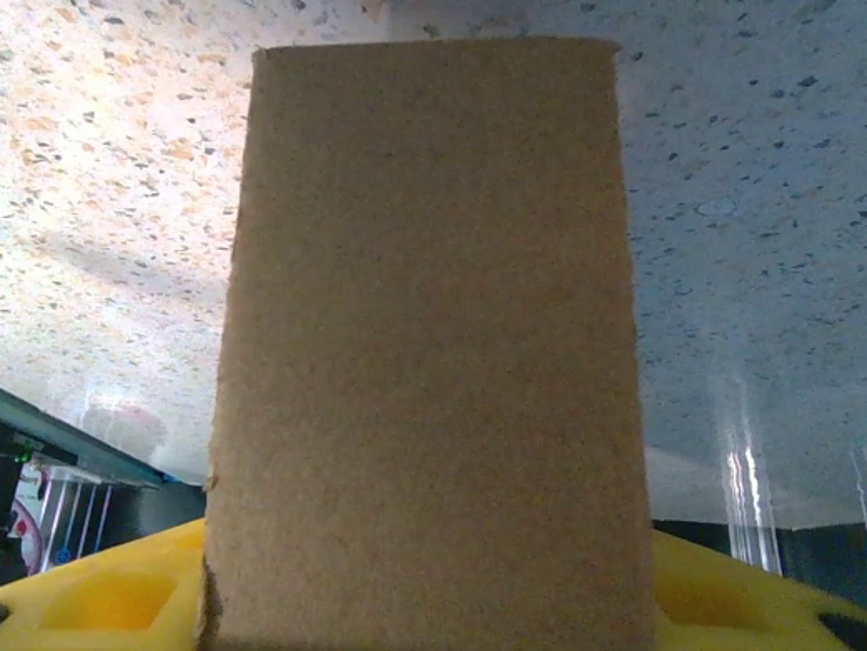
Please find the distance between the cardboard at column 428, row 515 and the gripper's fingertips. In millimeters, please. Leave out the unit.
37
